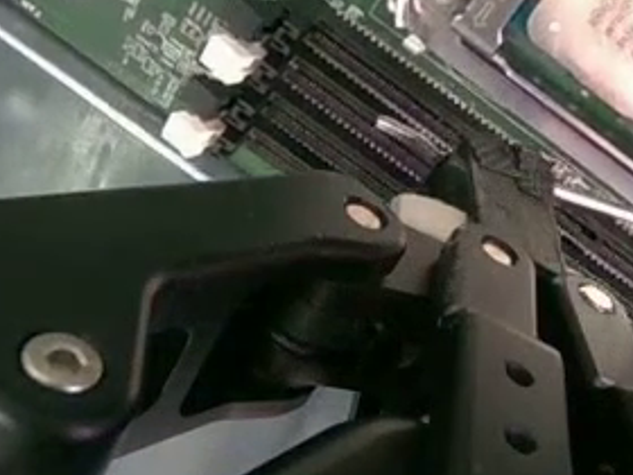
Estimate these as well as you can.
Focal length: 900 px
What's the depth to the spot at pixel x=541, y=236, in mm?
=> 132 millimeters
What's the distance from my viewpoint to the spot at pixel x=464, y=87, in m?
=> 0.172 meters
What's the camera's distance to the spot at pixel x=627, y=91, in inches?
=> 6.0 inches
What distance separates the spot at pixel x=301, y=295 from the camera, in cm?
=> 10.4 centimeters
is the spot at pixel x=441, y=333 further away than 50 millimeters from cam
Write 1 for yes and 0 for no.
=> 1
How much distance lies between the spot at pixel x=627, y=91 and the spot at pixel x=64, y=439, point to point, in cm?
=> 11.9 centimeters
